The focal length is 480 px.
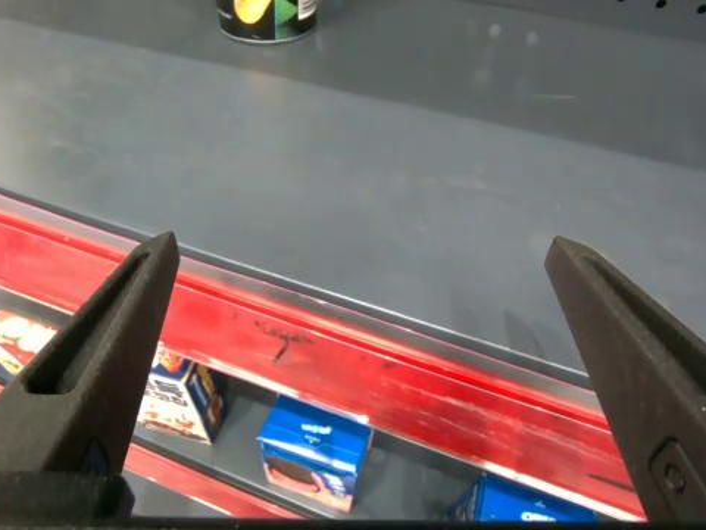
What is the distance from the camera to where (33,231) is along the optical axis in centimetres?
19.5

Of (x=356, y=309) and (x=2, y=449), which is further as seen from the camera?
(x=356, y=309)

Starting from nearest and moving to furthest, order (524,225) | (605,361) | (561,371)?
(605,361) < (561,371) < (524,225)

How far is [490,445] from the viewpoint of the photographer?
0.582 ft

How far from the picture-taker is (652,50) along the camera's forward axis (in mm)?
316

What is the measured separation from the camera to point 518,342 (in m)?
0.17

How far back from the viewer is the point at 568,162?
0.23 meters

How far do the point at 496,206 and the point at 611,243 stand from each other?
4.8 centimetres

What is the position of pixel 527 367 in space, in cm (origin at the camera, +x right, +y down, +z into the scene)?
(5.8, 3.5, 16.5)

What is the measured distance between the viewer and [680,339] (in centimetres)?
8.9

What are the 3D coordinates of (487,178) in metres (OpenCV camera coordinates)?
(0.061, -0.039, 0.221)

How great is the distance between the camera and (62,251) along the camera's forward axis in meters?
0.20

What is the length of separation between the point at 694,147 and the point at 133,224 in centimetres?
26.8

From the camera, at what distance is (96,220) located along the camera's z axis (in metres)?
0.19

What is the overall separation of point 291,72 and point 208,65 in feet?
0.16

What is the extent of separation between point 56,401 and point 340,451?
1.187 feet

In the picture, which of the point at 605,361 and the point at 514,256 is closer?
the point at 605,361

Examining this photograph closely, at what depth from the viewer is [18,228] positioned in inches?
7.74

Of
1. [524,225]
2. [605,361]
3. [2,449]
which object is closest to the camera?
[2,449]

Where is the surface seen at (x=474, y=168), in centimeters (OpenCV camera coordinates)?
(5.6, -4.4, 22.5)

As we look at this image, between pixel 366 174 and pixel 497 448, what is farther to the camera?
pixel 366 174

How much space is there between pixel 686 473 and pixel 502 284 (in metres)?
0.11

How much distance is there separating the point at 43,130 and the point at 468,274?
21.0 centimetres
